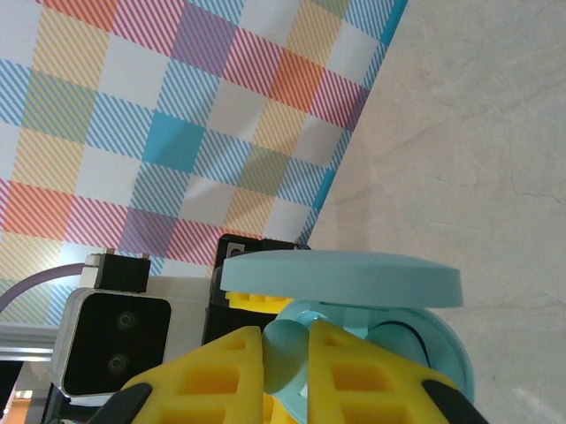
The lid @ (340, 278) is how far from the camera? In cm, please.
6.8 centimetres
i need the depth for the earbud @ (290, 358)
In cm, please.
8.7 centimetres
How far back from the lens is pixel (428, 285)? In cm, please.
6.7 centimetres
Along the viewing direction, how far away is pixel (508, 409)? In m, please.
0.320 metres
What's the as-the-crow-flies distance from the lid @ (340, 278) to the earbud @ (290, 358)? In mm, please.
32 millimetres
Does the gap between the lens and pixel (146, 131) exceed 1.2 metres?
no
